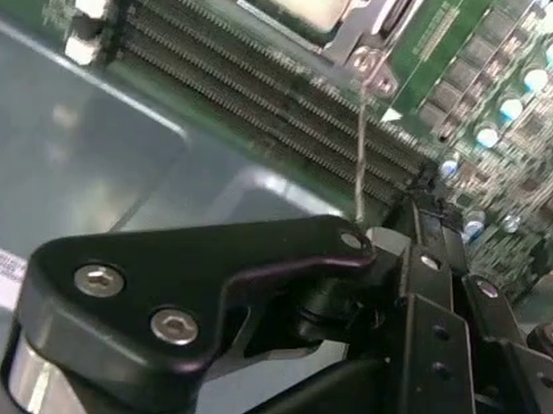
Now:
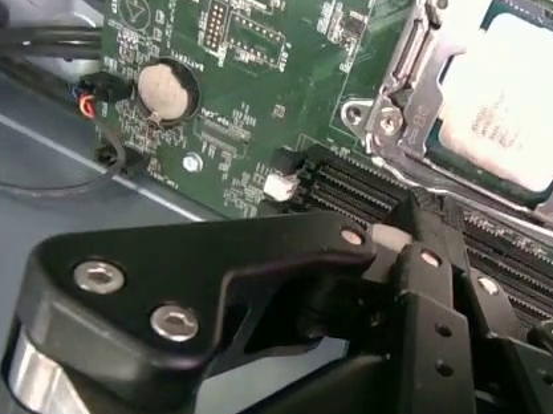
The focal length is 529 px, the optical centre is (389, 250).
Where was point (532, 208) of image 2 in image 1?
[322, 48]
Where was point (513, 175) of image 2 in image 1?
[305, 15]
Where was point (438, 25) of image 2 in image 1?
out of view
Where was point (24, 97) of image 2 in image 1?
out of view
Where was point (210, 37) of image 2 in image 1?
out of view
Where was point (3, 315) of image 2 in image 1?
out of view
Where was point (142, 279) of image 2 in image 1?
on the gripper
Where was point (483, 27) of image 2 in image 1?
out of view
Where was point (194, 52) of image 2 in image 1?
out of view
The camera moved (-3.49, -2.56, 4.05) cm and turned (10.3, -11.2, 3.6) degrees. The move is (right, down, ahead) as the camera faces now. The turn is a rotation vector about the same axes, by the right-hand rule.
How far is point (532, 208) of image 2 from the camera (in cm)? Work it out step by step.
Match in image 1: (322, 48)
Lens distortion: small
With the camera's turn undone = (322, 48) rotated by (-10.3, 11.2, -3.6) degrees = (418, 153)
Disparity in x = 418 − 532 = -114 px
Pixels from centre = 418 − 389 = 29 px
Depth = (focal length × move right − pixels from centre × move ahead) / disparity = (529 × (-3.49) − 29 × 4.05) / (-114) = (-1846.21 − 117.45) / (-114) = -1963.66 / (-114) = 17.2 cm
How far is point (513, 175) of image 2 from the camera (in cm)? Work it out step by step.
Match in image 1: (305, 15)
Lens distortion: small
With the camera's turn undone = (305, 15) rotated by (-10.3, 11.2, -3.6) degrees = (401, 126)
Disparity in x = 401 − 513 = -112 px
Pixels from centre = 401 − 389 = 12 px
Depth = (focal length × move right − pixels from centre × move ahead) / disparity = (529 × (-3.49) − 12 × 4.05) / (-112) = (-1846.21 − 48.6) / (-112) = -1894.81 / (-112) = 16.9 cm
